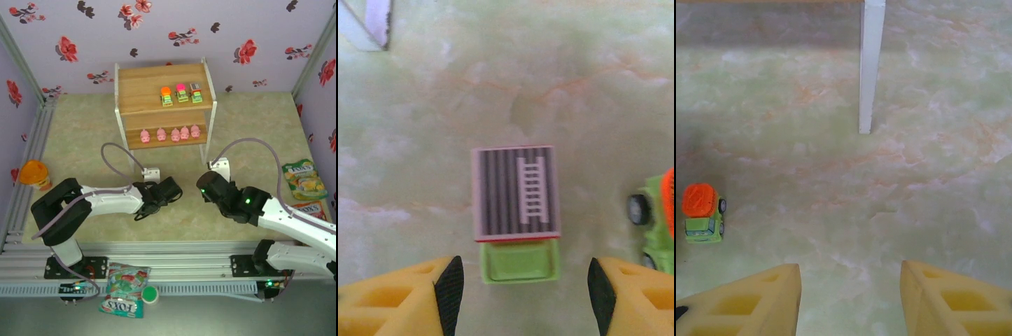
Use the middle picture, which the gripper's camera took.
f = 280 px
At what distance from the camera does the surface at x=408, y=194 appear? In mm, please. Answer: Somewhere near 124 millimetres.
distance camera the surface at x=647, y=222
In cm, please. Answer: Its depth is about 10.6 centimetres.
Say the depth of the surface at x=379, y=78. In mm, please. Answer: 136 millimetres, roughly.
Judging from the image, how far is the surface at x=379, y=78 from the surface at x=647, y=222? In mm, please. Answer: Looks like 138 millimetres.
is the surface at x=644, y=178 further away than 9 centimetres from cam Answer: Yes.
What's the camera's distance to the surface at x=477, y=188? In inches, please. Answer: Looks like 3.4 inches.
